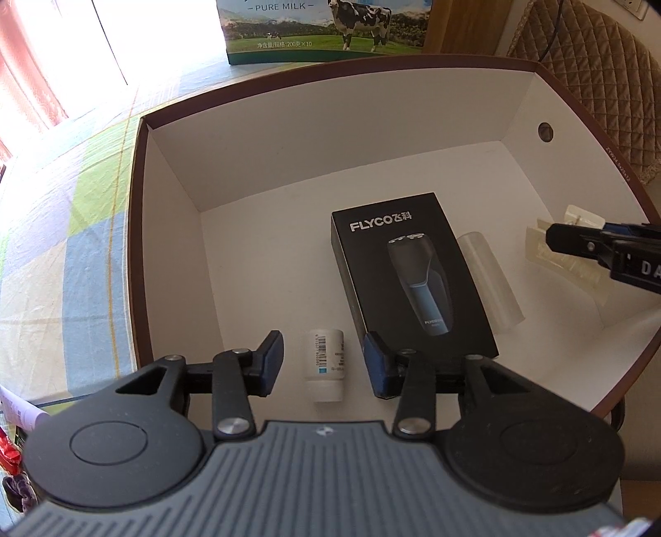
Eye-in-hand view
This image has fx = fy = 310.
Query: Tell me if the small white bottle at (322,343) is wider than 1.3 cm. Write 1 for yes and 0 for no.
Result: 1
